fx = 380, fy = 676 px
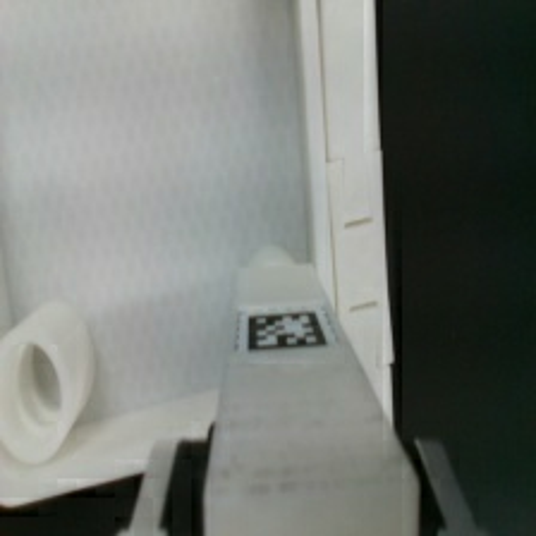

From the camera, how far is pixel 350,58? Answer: 5.7 in
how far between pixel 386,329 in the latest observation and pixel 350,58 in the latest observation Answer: 2.5 in
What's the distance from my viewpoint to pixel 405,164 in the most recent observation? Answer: 6.9 in
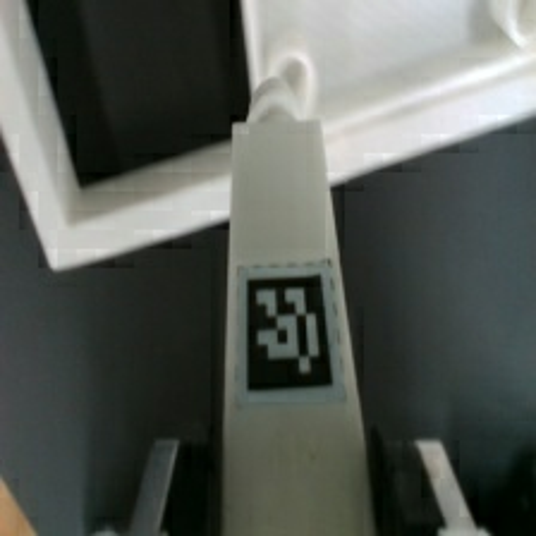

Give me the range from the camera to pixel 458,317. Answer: 15.2 in
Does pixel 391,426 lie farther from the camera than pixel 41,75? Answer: Yes
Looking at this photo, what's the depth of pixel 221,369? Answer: 14.9 in
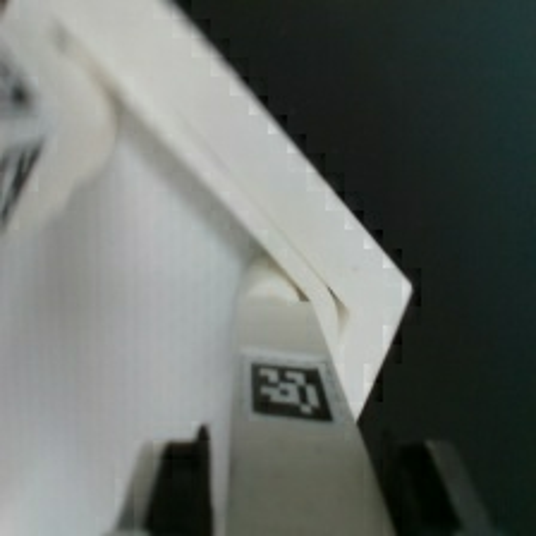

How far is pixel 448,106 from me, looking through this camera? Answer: 7.3 in
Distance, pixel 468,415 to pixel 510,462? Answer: 1.3 in
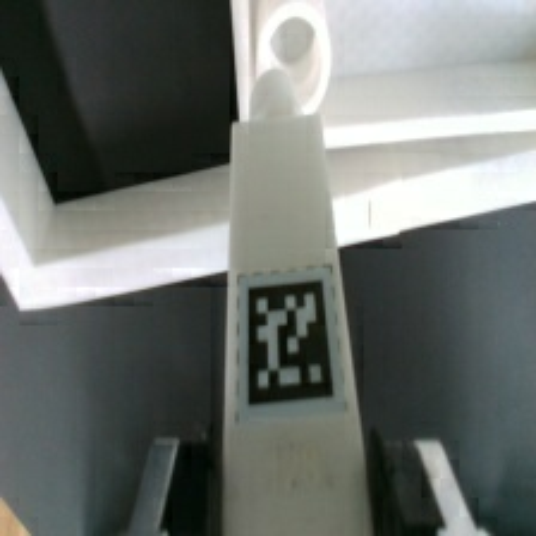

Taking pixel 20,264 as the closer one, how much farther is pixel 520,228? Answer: 1.4 in
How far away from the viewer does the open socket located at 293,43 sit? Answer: 7.3 in
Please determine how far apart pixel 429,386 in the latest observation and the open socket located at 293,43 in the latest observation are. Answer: 8.5 in
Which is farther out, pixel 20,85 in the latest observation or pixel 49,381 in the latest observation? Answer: Pixel 49,381 in the latest observation
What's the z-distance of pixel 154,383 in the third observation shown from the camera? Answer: 7.7 in
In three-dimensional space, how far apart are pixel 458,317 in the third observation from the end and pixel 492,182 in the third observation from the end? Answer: 3.5 in
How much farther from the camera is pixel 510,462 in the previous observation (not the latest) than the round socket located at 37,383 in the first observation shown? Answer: 1.4 in
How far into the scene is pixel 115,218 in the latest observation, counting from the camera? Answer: 8.7 in
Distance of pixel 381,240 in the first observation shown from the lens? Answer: 6.0 in
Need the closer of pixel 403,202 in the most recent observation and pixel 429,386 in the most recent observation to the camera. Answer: Pixel 403,202 in the most recent observation
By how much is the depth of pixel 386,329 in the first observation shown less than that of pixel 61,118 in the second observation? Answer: 4.6 in
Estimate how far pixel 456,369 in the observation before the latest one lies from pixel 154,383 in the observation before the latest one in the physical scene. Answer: 6.3 in
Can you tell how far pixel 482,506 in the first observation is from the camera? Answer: 7.7 in
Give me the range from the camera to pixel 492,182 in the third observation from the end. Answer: 13.1 in
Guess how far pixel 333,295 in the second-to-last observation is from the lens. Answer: 6.6 in
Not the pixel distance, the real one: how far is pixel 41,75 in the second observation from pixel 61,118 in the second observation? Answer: 0.9 in
